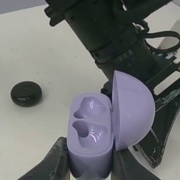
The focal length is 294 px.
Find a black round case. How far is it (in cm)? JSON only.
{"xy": [27, 93], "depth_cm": 45.6}
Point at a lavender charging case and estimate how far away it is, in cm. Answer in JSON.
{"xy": [93, 135], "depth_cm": 13.1}
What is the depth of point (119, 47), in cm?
29.9
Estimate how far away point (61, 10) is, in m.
0.27
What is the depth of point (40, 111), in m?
0.45
